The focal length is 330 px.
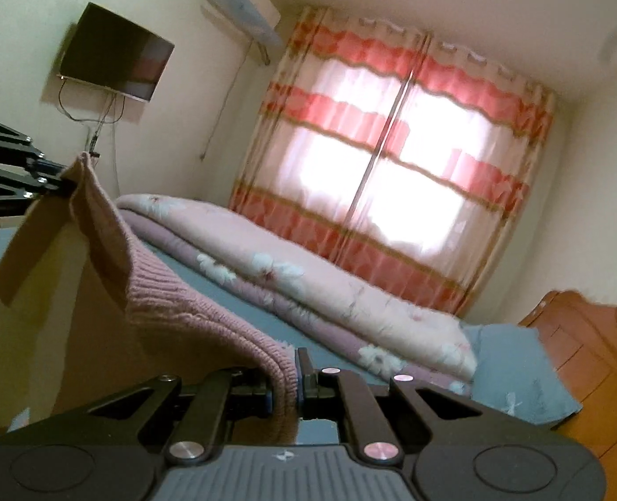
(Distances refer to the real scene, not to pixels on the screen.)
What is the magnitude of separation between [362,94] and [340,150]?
1.692 ft

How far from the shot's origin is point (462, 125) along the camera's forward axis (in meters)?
2.216

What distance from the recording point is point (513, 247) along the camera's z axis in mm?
2196

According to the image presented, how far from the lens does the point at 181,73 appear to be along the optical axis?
197.3cm

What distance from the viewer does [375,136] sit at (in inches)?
95.56

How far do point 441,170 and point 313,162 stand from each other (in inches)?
39.69

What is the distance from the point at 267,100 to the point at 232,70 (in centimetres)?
41.9

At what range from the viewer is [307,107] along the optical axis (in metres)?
2.573

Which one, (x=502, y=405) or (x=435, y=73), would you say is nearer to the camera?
(x=502, y=405)

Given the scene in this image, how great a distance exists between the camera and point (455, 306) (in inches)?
92.49

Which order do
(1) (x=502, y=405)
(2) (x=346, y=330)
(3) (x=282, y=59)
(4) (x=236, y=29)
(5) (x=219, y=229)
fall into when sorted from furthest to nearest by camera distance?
1. (3) (x=282, y=59)
2. (4) (x=236, y=29)
3. (5) (x=219, y=229)
4. (2) (x=346, y=330)
5. (1) (x=502, y=405)

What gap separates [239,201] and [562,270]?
2503 millimetres

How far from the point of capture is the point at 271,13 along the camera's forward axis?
2.170 meters

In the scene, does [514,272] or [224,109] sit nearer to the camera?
[514,272]

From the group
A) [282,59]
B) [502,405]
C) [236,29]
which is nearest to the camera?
[502,405]

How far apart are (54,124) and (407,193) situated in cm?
238.5

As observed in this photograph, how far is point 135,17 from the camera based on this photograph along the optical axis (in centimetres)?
137.4

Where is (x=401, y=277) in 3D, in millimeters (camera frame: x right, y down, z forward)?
(715, 200, 2460)

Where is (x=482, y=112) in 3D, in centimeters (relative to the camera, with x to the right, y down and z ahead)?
(136.6, -109.9, 215.5)

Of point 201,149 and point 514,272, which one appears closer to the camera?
point 514,272

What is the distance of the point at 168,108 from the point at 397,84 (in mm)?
1742

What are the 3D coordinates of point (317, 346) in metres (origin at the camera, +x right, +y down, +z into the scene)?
(0.034, 0.334, 1.115)

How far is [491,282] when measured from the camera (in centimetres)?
226.7
